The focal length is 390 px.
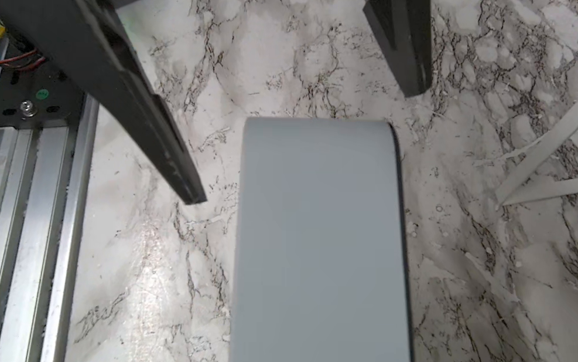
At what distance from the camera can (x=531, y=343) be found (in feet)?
0.868

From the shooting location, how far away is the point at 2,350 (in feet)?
0.926

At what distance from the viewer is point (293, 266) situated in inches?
3.80

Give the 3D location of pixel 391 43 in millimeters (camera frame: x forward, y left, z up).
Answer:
(139, -37, 44)

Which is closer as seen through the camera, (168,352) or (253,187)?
(253,187)

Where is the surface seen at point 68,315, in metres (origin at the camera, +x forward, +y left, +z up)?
(0.294, 0.158, -0.092)

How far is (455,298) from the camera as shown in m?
0.283

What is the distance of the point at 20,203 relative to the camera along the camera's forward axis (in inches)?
13.28

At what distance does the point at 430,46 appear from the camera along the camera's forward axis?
0.131 metres

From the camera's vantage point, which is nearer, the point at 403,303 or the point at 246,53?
the point at 403,303

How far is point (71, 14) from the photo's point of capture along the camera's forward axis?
10.6 centimetres

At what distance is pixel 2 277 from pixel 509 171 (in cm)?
41.3

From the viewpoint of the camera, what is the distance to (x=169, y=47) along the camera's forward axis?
40.9 centimetres

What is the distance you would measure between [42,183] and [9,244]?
0.164 feet

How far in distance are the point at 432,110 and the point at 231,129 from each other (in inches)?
7.32

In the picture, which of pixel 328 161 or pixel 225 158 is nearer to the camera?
pixel 328 161

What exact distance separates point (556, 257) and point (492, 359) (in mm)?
98

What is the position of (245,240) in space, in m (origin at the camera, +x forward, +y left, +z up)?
(0.100, 0.010, -0.014)

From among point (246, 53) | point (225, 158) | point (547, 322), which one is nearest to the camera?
point (547, 322)

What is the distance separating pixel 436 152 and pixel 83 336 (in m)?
0.308

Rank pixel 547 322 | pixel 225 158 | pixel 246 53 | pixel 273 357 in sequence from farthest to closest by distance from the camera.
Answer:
pixel 246 53 → pixel 225 158 → pixel 547 322 → pixel 273 357

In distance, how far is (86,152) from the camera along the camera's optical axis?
357 mm

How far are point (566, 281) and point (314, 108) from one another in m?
0.250
